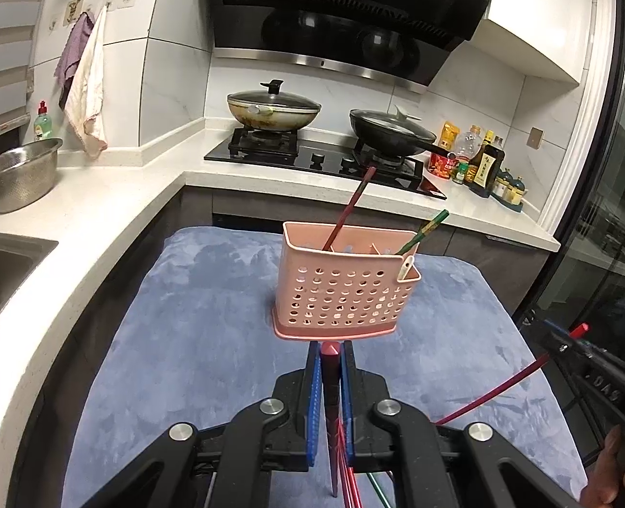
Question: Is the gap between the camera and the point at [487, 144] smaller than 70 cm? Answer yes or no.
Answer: no

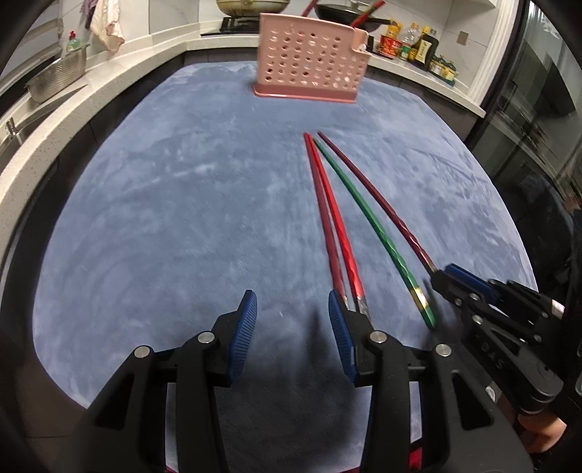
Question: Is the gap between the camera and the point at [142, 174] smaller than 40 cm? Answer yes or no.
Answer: yes

